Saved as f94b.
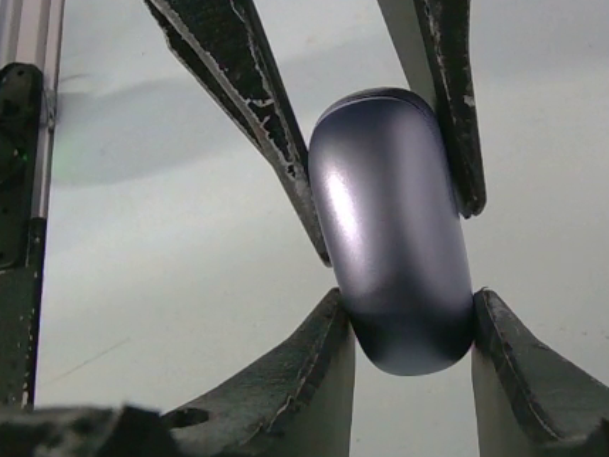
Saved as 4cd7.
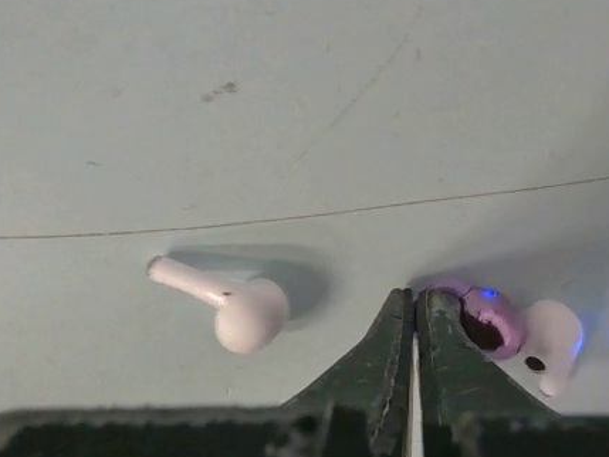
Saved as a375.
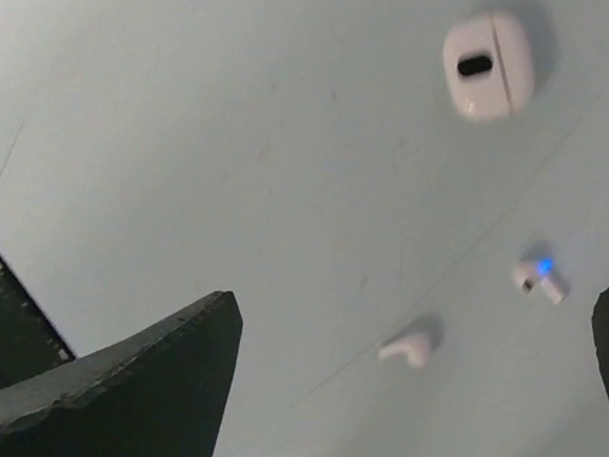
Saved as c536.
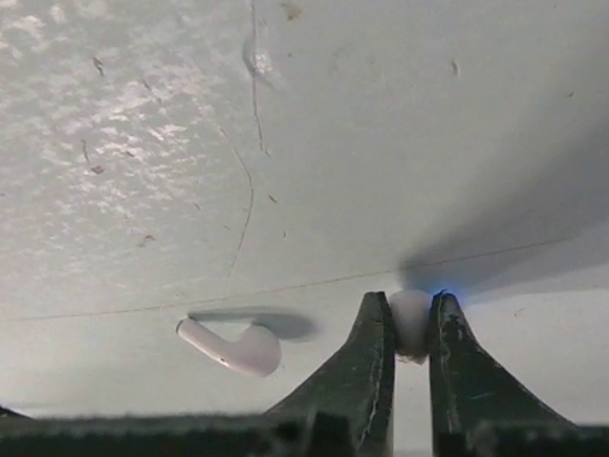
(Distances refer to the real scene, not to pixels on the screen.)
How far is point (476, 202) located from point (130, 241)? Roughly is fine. 9 centimetres
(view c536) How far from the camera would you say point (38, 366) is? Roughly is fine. 26 centimetres
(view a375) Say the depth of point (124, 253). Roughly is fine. 42 centimetres
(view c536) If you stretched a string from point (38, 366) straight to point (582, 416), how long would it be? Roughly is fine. 21 centimetres
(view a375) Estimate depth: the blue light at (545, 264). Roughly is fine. 31 centimetres
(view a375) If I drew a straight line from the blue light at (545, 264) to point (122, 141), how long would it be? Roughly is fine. 27 centimetres
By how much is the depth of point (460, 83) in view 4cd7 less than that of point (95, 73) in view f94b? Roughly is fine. 47 centimetres
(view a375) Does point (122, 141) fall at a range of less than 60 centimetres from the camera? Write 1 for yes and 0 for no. 1
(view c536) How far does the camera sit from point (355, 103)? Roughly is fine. 10 centimetres
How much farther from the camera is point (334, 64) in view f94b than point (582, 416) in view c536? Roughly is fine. 33 centimetres
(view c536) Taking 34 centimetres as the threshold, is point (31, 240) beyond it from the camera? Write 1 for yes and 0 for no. 0
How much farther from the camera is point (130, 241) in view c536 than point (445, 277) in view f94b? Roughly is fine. 4 centimetres
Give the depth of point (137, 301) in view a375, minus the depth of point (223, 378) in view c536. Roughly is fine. 18 centimetres
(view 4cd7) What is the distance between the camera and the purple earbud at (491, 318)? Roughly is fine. 14 centimetres
